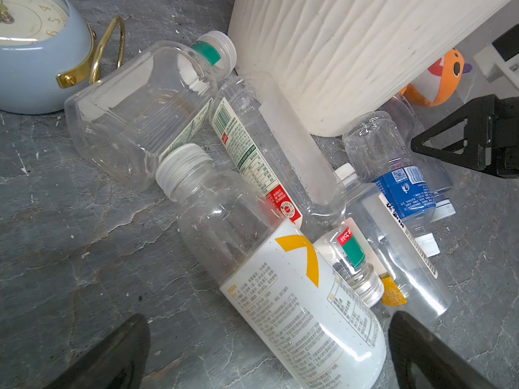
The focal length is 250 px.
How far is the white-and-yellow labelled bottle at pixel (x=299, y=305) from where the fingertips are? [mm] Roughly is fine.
55 millimeters
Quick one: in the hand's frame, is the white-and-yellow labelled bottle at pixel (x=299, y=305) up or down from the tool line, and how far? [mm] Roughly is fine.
down by 33 millimeters
